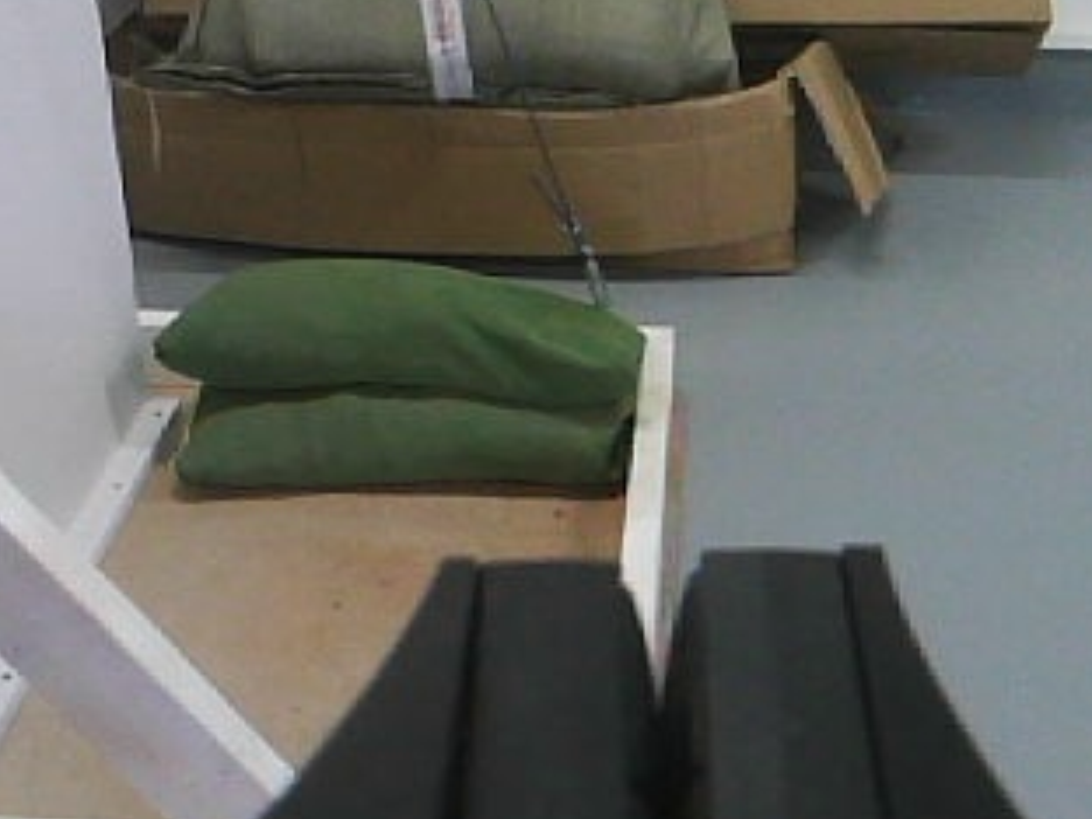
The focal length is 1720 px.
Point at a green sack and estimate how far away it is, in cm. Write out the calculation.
Pixel: (299, 327)
Opposite edges: (181, 317), (643, 345)
Span in the image = √((643 − 181)² + (345 − 317)²) = 463 px
Actual span ≈ 45.1 cm
Distance = focal length × actual span ÷ span in the image = 1720 × 45.1 ÷ 463 = 167.5 cm
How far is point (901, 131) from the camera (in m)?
2.580
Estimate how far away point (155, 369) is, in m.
1.838
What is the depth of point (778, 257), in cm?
217.1
